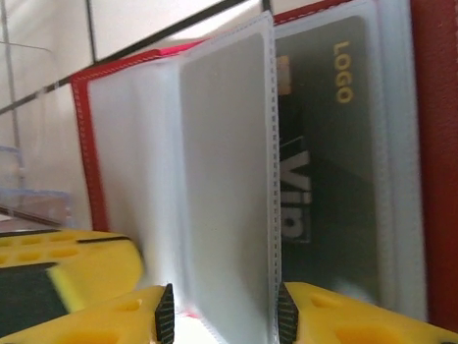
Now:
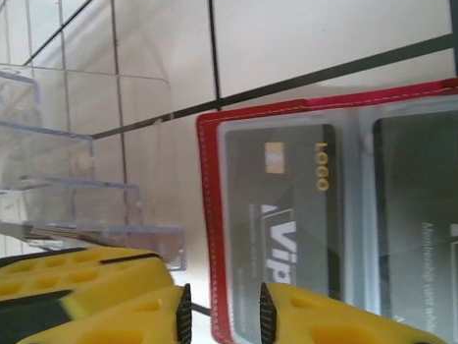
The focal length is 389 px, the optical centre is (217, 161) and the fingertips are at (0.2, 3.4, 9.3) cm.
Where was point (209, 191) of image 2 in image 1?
[86, 147]
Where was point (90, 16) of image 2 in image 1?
out of view
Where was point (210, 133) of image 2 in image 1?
[83, 90]
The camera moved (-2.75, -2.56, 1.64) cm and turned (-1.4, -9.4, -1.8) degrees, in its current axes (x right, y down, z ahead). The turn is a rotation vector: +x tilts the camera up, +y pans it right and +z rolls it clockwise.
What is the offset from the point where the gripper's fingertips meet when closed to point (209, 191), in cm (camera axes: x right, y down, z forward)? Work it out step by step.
Same point in image 1: (86, 147)
Lens distortion: small
Corrected for the turn = (86, 147) rotated by (1.4, 9.4, 1.8) degrees = (154, 135)
Shift in y = 135 - 191 = -56 px
Pixels from centre = 135 - 161 = -26 px
Depth = (focal length · move down - pixels from centre · move ahead) / shift = (389 · (-2.56) - (-26) · 1.64) / (-56) = (-995.84 - (-42.64)) / (-56) = -953.2 / (-56) = 17.0 cm
Right of the camera = (x - centre x) · depth / focal length = (209 - 217) · 17.0 / 389 = -0.3 cm
Down from the camera = (y - centre y) · depth / focal length = (191 - 161) · 17.0 / 389 = 1.3 cm
From the fingertips = (right, down, depth) - fingertips = (-0.3, 1.3, 17.0) - (0.2, 3.4, 9.3) = (-0.5, -2.1, 7.7) cm
Would closing now pinch that exact spot? no
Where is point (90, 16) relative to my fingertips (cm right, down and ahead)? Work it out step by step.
Same point in image 1: out of view, so can't triangulate
Depth by eye ≈ 28.3 cm
Right of the camera = (x - centre x) · depth / focal length = (90 - 217) · 28.3 / 389 = -9.2 cm
Down from the camera = (y - centre y) · depth / focal length = (16 - 161) · 28.3 / 389 = -10.5 cm
From the fingertips = (right, down, depth) - fingertips = (-9.2, -10.5, 28.3) - (0.2, 3.4, 9.3) = (-9.4, -13.9, 19.0) cm
Would closing now pinch that exact spot? no
